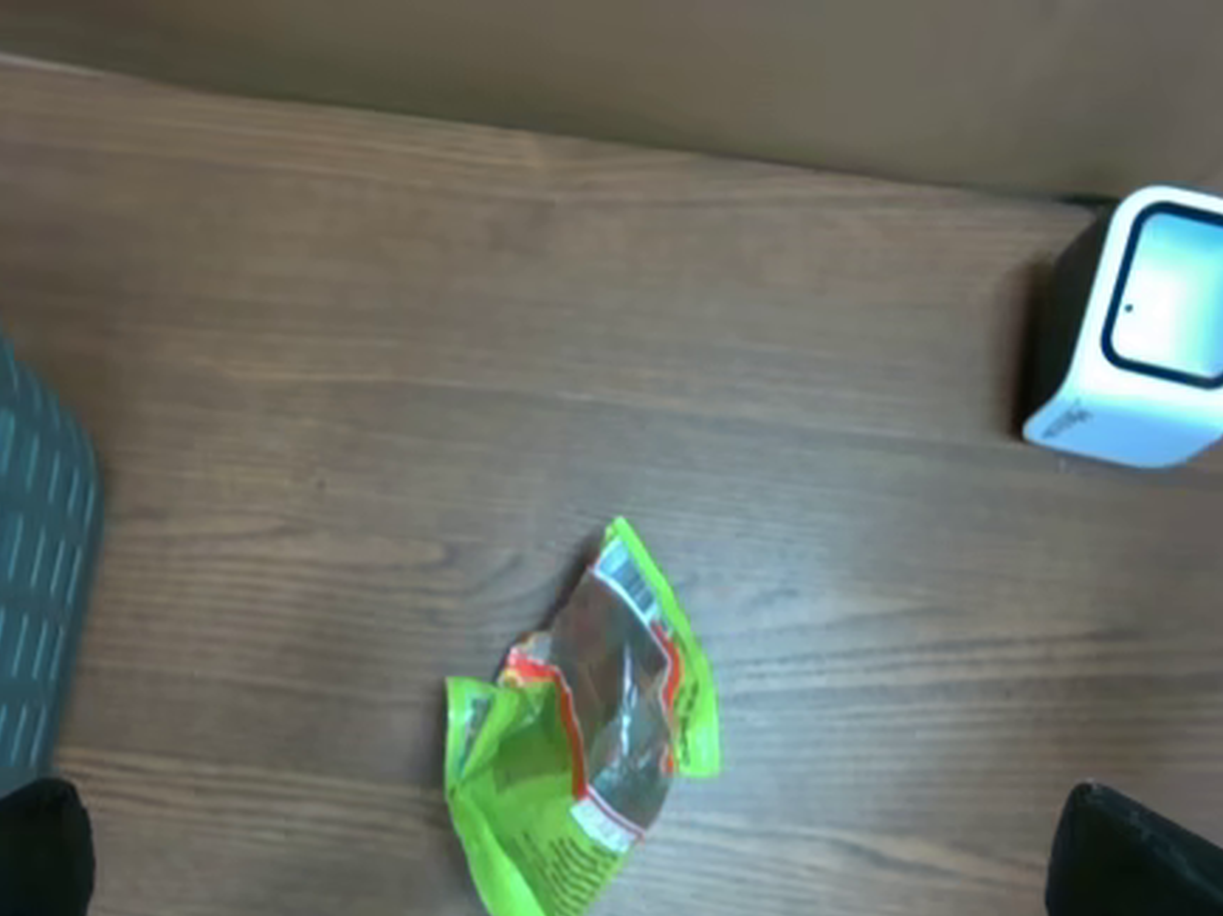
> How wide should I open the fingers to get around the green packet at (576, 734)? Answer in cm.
about 14.5 centimeters
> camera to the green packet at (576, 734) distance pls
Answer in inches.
about 15.9 inches
